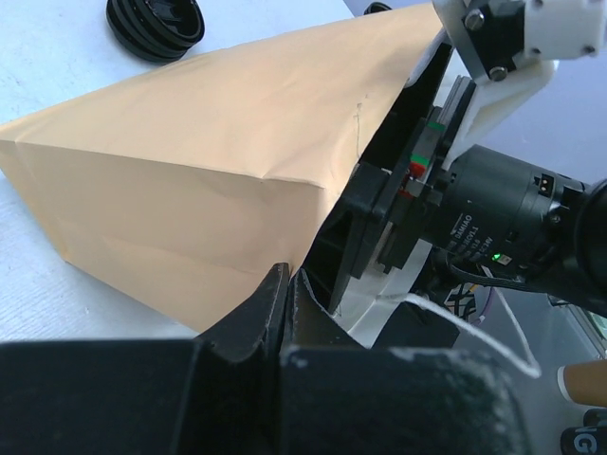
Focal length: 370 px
Input: Depth of the spot at pixel <48, 62> from the viewer? (in cm) A rough figure will do. Return JSON.
Output: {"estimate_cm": 36}
Input: Is the spot at pixel <421, 231> set back farther from the camera than the spot at pixel <247, 207>? Return JSON.
Output: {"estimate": true}
Input: closer to camera: the spot at pixel <213, 264> or the spot at pixel <76, 189>? Return JSON.
Output: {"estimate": "spot at pixel <213, 264>"}
Input: What's the distance from my viewpoint to the spot at pixel <482, 165>? (in cm) A rough figure will do. Return JSON.
Output: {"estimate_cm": 18}
Input: Tell me the distance from the viewpoint to the spot at pixel <386, 76>. (in cm) A rough figure will do. Return JSON.
Output: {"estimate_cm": 16}
